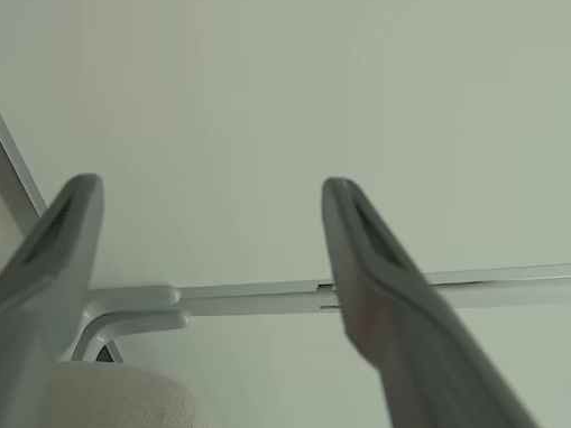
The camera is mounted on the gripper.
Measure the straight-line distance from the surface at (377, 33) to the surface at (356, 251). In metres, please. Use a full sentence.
The vector from the surface at (377, 33) to the surface at (356, 251) has a length of 0.576 metres.
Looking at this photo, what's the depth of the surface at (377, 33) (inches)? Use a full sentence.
From the lens, the surface at (377, 33) is about 24.2 inches away.
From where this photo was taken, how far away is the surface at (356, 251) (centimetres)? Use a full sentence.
From where the picture was taken, the surface at (356, 251) is about 8.7 centimetres away.
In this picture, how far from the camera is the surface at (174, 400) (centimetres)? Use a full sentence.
Seen from the camera, the surface at (174, 400) lies at a depth of 65.0 centimetres.
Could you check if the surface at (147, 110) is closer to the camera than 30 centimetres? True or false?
false
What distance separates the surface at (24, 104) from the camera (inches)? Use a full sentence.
In camera coordinates, the surface at (24, 104) has a depth of 26.2 inches.
